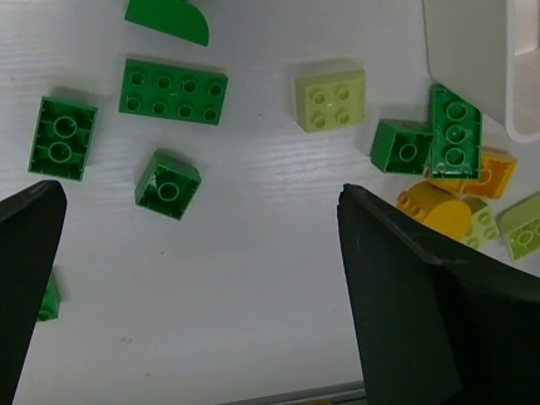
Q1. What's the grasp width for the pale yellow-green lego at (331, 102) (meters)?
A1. For the pale yellow-green lego at (331, 102), the width is 0.044 meters.

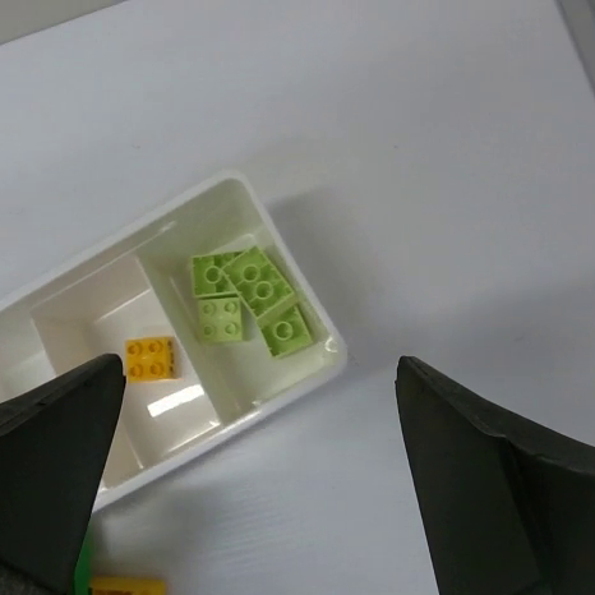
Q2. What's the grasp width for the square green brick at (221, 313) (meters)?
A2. For the square green brick at (221, 313), the width is 0.031 meters.

